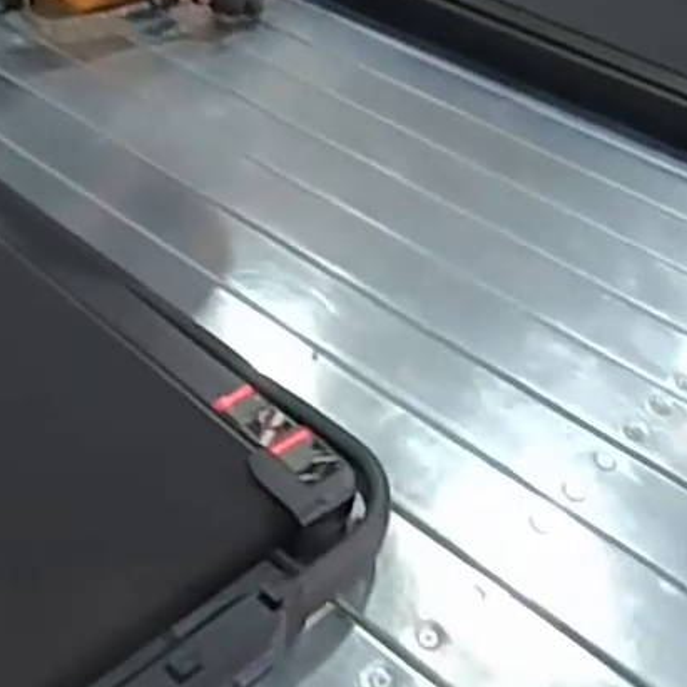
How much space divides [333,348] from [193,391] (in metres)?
0.246

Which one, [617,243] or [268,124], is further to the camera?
[268,124]

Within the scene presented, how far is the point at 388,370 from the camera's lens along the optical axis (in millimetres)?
1049

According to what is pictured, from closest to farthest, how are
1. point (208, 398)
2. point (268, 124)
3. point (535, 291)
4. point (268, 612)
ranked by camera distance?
point (268, 612) < point (208, 398) < point (535, 291) < point (268, 124)

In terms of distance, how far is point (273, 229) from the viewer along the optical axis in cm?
122.7

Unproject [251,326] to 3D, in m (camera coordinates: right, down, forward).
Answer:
(-0.093, -0.018, 1.078)

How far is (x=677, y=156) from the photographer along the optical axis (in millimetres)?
1468

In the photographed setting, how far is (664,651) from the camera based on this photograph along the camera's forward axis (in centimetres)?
78.8

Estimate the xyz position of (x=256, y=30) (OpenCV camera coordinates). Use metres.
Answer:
(-0.141, -0.515, 1.693)

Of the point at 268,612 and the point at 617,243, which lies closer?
the point at 268,612

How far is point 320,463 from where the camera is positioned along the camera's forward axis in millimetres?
804

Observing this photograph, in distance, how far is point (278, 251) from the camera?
1.191m

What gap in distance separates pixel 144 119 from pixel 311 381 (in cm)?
57.3

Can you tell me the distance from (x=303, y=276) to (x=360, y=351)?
13.7cm

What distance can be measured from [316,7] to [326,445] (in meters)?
1.166

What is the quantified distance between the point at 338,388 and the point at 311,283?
188 millimetres

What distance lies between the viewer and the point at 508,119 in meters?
1.562

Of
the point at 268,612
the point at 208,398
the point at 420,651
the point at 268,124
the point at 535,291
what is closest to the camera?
the point at 268,612

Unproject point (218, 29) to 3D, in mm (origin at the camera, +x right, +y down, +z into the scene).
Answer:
(-205, -520, 1706)

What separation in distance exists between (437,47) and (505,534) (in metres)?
1.102

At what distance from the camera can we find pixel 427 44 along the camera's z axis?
1745mm

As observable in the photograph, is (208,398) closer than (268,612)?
No

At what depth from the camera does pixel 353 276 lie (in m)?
1.180
